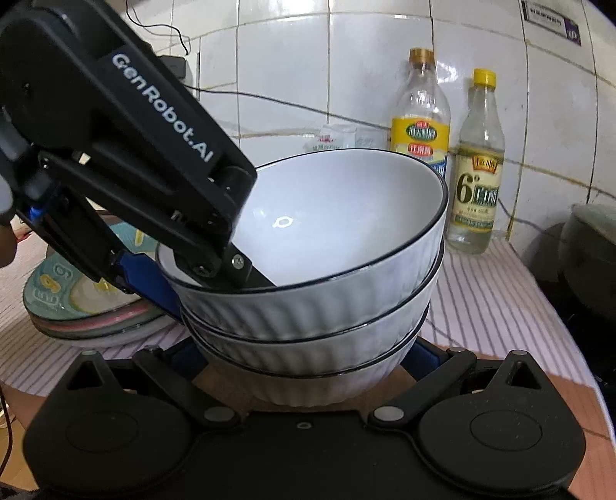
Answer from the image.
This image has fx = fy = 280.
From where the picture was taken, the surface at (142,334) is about 16.9 cm away.
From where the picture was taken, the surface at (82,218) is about 10.0 cm away.
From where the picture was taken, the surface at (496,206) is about 30.2 cm away.
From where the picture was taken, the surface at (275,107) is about 38.8 cm away.
